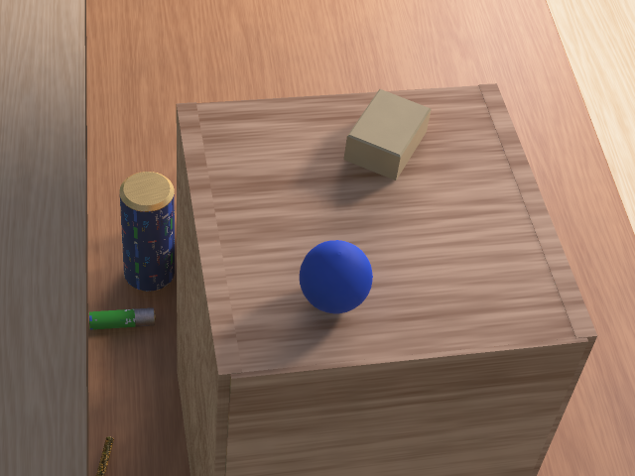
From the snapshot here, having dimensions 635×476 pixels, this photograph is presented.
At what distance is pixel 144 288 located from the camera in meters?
1.281

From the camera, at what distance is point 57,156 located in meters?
2.237

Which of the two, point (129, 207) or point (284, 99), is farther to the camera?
point (129, 207)

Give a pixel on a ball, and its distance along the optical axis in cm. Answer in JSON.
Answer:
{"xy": [335, 277], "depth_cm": 79.9}

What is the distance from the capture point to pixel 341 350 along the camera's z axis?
0.815 m

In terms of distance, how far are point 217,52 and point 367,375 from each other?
80.9 centimetres

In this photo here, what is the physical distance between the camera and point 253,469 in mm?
888

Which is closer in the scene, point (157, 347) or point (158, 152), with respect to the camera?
point (157, 347)

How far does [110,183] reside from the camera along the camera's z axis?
1385 millimetres

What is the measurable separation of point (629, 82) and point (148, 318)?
1542mm

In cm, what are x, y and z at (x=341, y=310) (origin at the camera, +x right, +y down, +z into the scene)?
(1.6, 4.8, 81.4)

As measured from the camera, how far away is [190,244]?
936 mm

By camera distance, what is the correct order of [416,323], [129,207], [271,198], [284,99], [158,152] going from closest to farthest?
1. [416,323]
2. [271,198]
3. [284,99]
4. [129,207]
5. [158,152]

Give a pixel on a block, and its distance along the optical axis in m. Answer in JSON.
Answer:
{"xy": [387, 134], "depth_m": 0.912}

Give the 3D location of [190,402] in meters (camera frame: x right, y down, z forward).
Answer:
(-0.109, 0.142, 1.068)

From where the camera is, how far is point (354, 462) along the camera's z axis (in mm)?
907

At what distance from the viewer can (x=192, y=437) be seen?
108.1cm

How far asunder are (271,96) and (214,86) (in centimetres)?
7.0

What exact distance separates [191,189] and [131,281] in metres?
0.406
